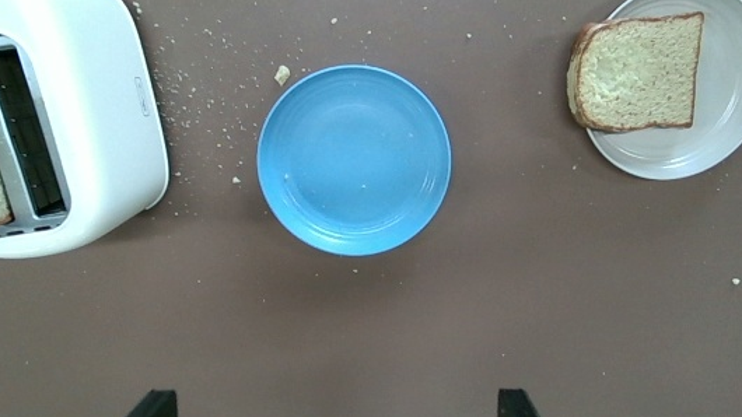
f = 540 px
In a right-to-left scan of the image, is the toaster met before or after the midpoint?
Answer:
after
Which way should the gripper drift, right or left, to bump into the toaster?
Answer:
left
